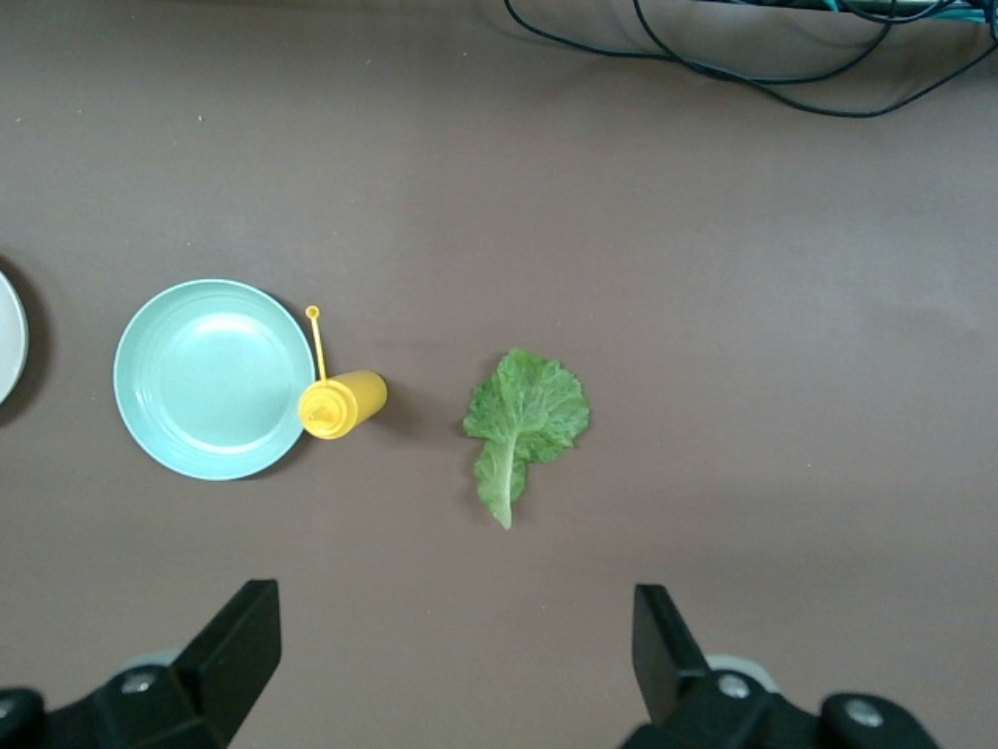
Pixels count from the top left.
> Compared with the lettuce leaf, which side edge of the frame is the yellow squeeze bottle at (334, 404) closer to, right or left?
left
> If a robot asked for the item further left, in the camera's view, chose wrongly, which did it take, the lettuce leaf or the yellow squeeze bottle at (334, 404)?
the lettuce leaf
